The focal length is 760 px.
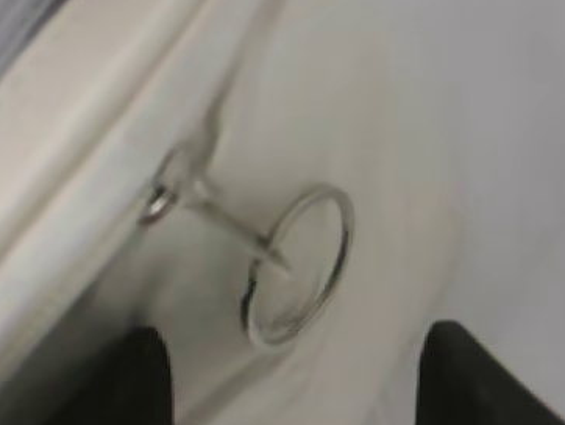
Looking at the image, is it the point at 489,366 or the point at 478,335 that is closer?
the point at 489,366

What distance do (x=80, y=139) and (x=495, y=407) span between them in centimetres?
5.8

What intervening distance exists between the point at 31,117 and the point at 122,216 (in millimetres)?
16

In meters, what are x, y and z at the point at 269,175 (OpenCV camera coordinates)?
(-0.002, -0.006, 0.124)

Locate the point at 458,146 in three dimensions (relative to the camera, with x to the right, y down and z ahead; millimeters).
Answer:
(49, -19, 213)

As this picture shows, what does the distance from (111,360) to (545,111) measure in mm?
146

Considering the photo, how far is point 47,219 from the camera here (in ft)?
0.297

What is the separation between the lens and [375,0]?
234 mm

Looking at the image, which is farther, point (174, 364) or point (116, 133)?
point (174, 364)

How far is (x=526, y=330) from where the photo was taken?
0.195 meters

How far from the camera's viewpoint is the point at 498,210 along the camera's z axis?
205 millimetres

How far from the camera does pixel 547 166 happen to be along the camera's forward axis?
0.203 metres

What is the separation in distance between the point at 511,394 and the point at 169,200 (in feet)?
0.168

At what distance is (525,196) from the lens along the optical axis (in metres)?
0.203

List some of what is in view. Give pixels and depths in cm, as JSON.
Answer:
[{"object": "silver zipper slider", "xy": [161, 205], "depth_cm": 10.4}]

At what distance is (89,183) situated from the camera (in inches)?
3.60

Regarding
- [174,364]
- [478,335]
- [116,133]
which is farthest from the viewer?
[478,335]

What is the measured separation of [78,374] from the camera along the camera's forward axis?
0.109m
